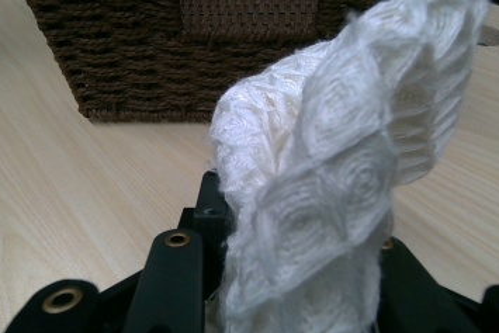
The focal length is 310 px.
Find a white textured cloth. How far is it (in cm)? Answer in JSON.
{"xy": [332, 127], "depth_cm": 5.9}
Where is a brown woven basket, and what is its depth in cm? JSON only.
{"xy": [152, 55], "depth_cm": 20.0}
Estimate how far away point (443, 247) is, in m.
0.173
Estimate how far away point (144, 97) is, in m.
0.226
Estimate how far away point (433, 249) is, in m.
0.173
